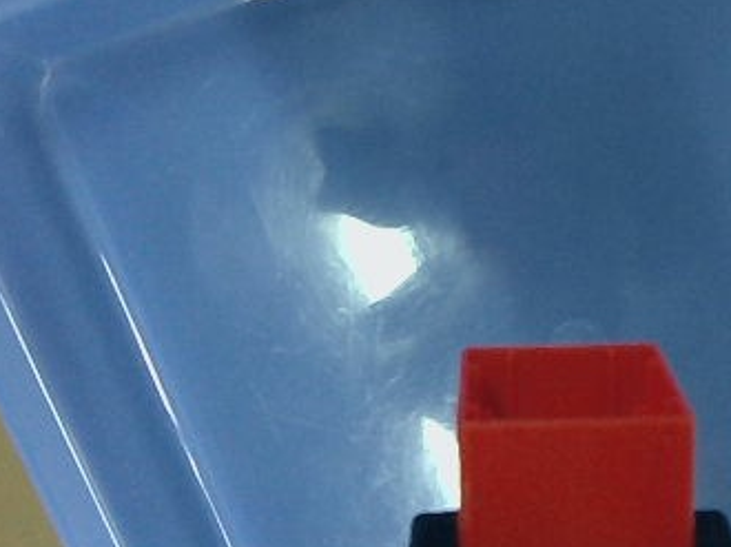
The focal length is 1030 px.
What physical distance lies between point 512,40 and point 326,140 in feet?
0.17

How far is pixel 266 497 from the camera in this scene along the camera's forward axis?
0.920ft

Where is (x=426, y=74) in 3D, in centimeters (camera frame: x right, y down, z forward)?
(1.5, -4.8, 24.7)

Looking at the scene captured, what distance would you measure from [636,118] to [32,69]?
14.3 centimetres

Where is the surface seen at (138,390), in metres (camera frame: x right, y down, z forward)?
(-0.056, 0.029, 0.269)

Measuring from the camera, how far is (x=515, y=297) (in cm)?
26.1

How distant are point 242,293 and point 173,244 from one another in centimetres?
2.1

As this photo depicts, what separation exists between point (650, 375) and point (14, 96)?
0.17m

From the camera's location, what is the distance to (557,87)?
24.6cm

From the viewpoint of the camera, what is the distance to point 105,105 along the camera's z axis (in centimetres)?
25.5

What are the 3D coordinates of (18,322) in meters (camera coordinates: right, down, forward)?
(-0.077, 0.011, 0.244)

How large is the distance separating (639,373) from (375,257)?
11.2 centimetres

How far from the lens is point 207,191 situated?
0.850ft

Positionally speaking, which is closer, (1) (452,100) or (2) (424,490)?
(1) (452,100)

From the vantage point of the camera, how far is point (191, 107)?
0.25 meters

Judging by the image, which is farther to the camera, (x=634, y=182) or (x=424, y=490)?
(x=424, y=490)

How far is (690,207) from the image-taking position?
0.25 m

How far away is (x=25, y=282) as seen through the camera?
246 millimetres

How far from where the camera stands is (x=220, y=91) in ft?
0.83

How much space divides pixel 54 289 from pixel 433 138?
96mm
